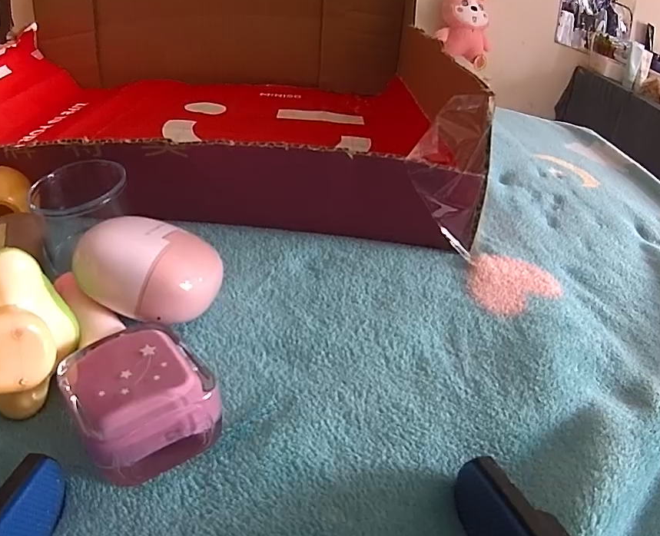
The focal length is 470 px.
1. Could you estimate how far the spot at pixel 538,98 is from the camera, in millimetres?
1427 millimetres
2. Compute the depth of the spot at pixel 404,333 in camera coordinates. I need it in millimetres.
156 millimetres
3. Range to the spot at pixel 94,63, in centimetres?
38.5 centimetres
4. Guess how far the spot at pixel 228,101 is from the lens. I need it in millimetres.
365 millimetres
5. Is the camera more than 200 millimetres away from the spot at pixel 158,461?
no
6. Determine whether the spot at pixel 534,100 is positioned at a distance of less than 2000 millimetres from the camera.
yes
